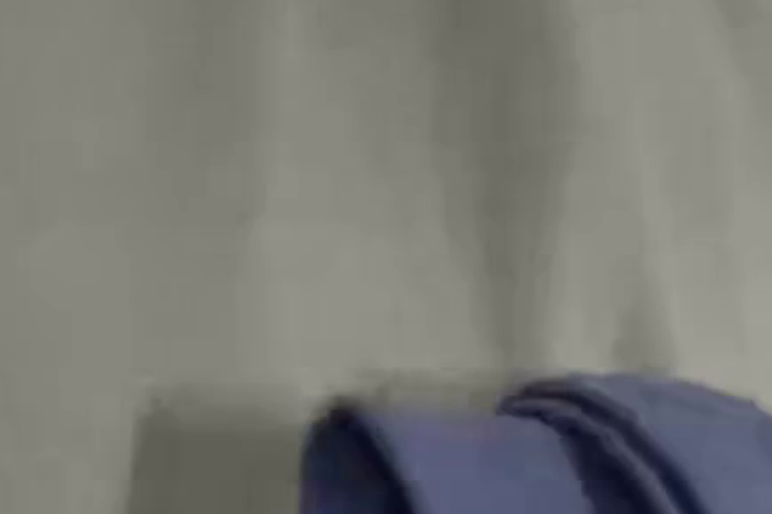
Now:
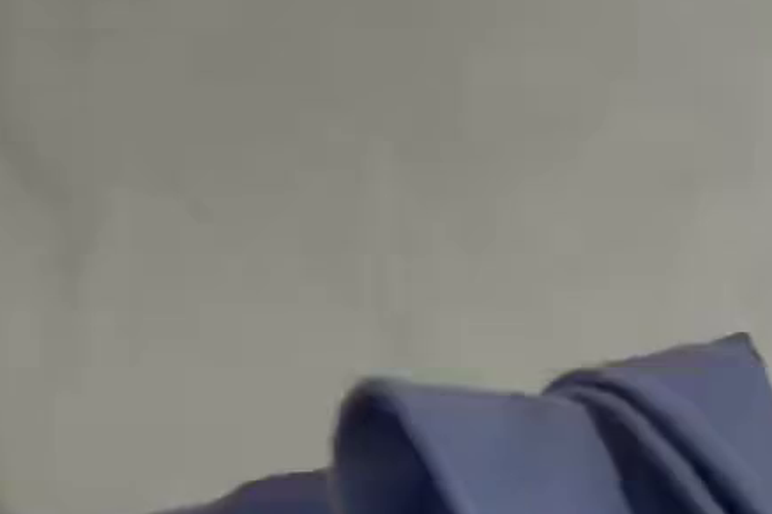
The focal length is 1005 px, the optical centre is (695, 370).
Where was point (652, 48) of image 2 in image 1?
out of view
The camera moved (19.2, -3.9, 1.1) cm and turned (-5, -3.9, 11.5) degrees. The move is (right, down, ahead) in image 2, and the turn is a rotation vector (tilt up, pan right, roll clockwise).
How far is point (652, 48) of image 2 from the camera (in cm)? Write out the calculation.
In image 1: out of view, so can't triangulate
Depth by eye ≈ 40.5 cm
